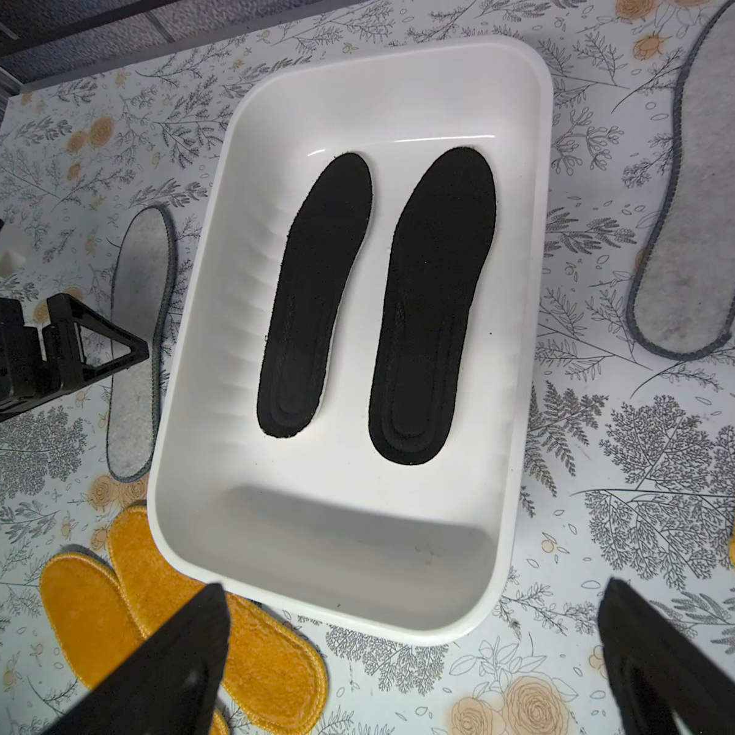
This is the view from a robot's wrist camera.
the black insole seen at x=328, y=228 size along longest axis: 23.3 centimeters
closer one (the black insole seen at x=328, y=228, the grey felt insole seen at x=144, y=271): the black insole
